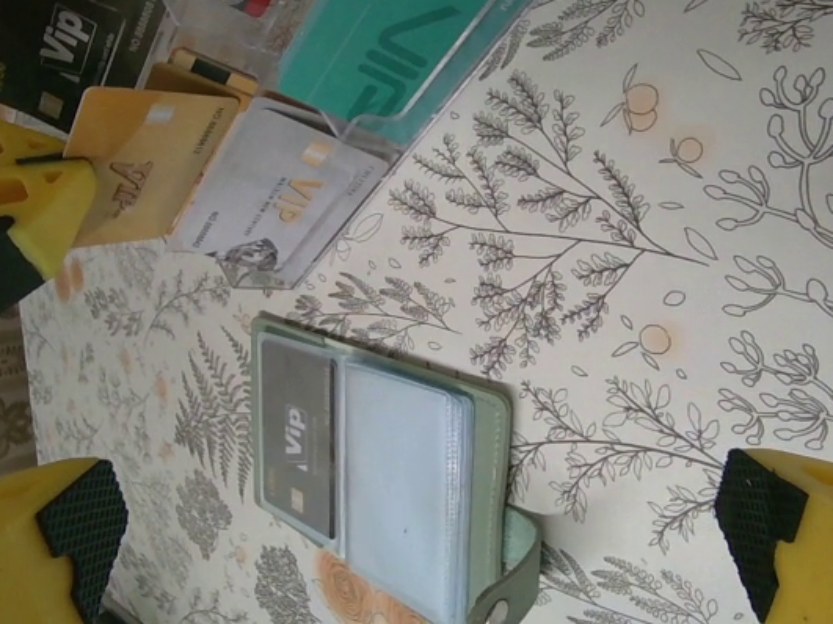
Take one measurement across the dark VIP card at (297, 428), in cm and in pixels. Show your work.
True size ~ 9.1 cm
Edges: (297, 344), (297, 524)
Apparent size = 524 - 344 = 180 px
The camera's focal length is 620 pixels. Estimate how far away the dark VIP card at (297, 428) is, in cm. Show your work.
Distance from the camera = focal length * true size / apparent size = 620 * 9.1 / 180 = 31.3 cm
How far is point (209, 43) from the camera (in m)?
0.210
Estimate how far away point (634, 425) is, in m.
0.185
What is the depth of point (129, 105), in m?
0.200
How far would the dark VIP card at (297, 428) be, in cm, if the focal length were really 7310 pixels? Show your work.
Distance from the camera = focal length * true size / apparent size = 7310 * 9.1 / 180 = 369.6 cm
